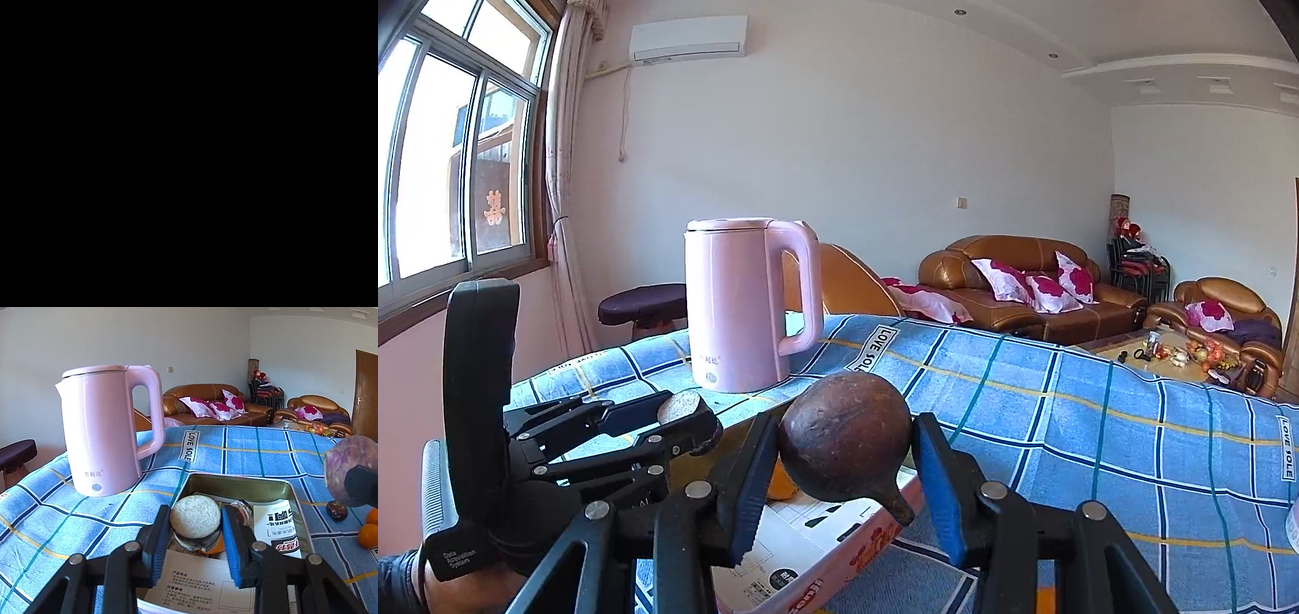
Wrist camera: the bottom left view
Question: distance camera the metal tin at (295,507)
Give it in metres. Digits only.
Answer: 0.206

Question: How far does the blue checked tablecloth at (47,523) lie from the point of view of this shot? Give it in metres. Digits only.
Answer: 0.217

Question: What is the distance between the pink kettle at (102,433) and the blue checked tablecloth at (47,523), measured point to point? Give it in metres. Digits only.
Answer: 0.170

